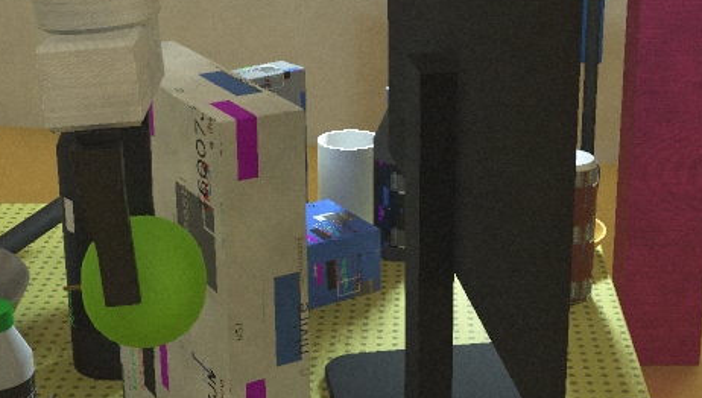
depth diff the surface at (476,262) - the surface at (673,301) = -1990mm
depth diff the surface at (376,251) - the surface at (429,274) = 288mm
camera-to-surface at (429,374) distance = 959mm
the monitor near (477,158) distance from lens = 845mm
